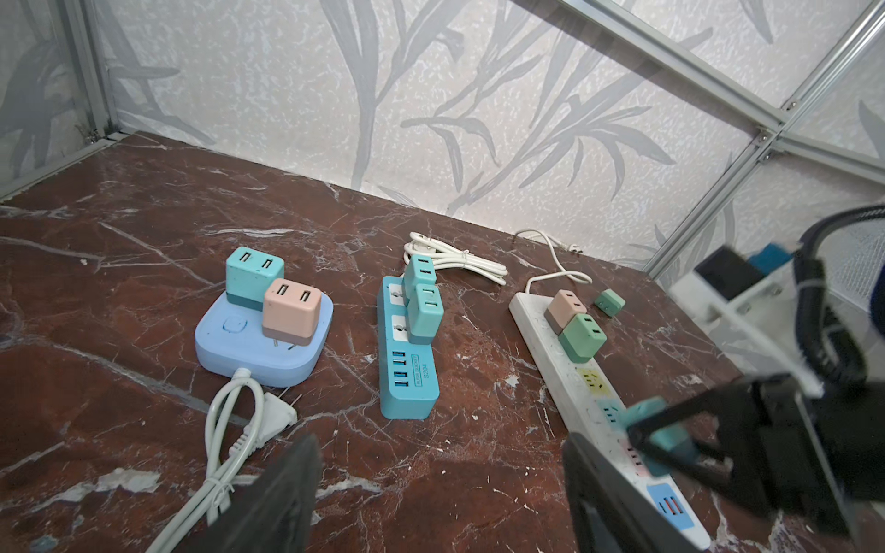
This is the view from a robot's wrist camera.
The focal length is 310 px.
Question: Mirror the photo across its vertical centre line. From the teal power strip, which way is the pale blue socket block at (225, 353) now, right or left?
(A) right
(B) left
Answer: (A) right

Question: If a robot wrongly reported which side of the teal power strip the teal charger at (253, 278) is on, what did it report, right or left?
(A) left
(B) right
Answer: (B) right

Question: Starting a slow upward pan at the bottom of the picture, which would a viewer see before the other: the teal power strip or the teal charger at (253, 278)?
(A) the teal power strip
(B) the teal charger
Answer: (A) the teal power strip

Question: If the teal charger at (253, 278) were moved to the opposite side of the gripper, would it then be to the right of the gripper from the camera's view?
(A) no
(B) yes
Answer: (B) yes

